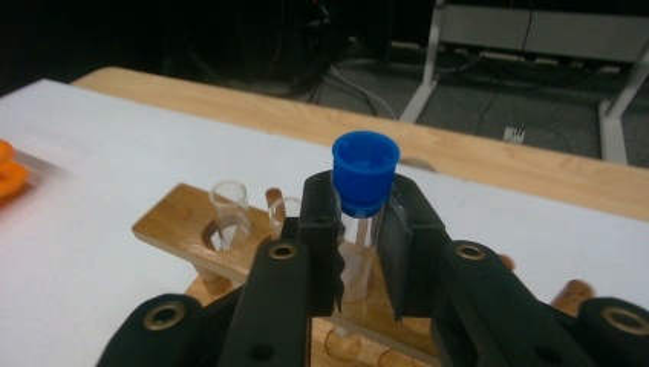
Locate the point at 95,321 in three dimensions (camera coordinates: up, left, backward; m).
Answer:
(-0.090, 0.148, -0.214)

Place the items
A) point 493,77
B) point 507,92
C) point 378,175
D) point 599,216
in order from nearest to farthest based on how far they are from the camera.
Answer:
1. point 378,175
2. point 599,216
3. point 507,92
4. point 493,77

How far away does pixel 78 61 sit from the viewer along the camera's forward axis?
1094mm

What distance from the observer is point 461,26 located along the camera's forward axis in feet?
4.645

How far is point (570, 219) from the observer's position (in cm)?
25.5

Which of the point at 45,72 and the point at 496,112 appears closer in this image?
the point at 45,72

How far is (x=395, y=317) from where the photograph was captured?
0.279 feet

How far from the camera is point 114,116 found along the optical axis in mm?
404

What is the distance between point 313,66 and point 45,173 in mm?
1497

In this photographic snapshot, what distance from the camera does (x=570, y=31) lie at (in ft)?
4.138

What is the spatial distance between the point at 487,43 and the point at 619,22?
1.389 ft

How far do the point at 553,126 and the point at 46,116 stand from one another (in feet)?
5.372

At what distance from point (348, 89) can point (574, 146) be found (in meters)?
1.008

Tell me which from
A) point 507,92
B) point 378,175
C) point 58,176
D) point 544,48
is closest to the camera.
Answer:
point 378,175

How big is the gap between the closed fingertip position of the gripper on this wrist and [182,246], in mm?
84

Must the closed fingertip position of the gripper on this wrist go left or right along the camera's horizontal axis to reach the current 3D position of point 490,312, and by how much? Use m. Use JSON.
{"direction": "right", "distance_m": 0.018}

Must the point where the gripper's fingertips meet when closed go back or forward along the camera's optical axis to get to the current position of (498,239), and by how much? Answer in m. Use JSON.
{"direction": "forward", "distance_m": 0.132}

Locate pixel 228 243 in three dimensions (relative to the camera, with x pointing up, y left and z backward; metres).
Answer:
(-0.027, 0.042, -0.147)

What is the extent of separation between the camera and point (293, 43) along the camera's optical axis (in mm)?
1480

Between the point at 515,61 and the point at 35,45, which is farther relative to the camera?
the point at 515,61

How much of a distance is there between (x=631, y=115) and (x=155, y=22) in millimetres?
2033

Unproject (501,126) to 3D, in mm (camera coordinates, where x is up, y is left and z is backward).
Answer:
(241, -752, -1405)

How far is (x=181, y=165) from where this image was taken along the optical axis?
1.071ft

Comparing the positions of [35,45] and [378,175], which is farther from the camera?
[35,45]

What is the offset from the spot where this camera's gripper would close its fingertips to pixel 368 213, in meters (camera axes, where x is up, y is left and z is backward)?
(-0.002, -0.003, 0.024)

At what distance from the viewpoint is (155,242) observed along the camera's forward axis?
0.156 metres

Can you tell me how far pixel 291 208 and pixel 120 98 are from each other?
479 millimetres
